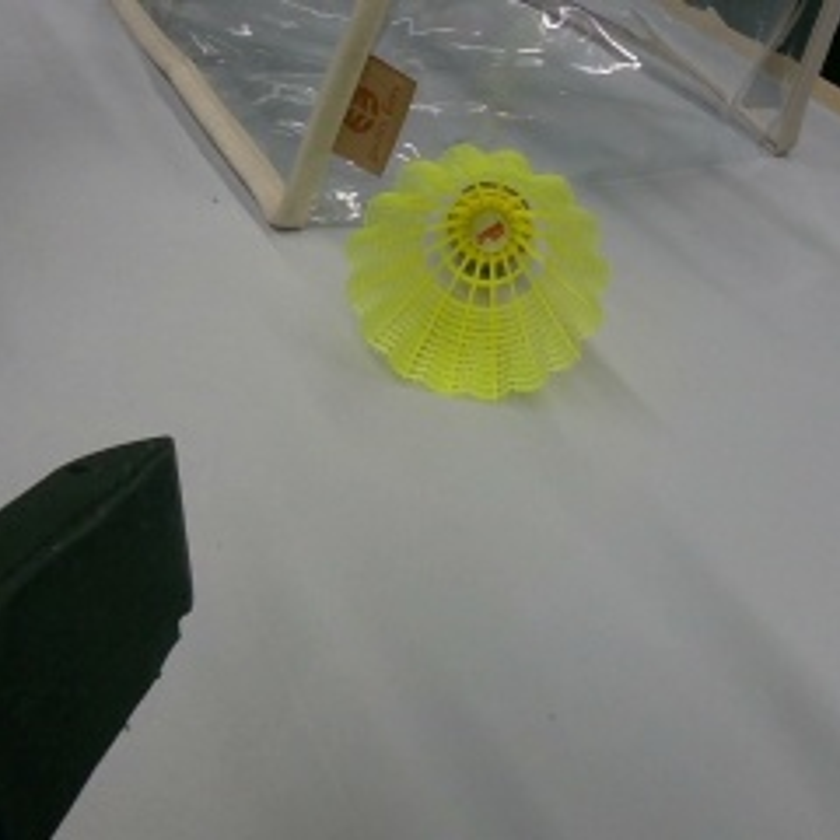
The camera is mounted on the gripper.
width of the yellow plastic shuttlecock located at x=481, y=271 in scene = 6.4 cm
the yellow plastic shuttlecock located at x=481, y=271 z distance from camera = 19.9 cm
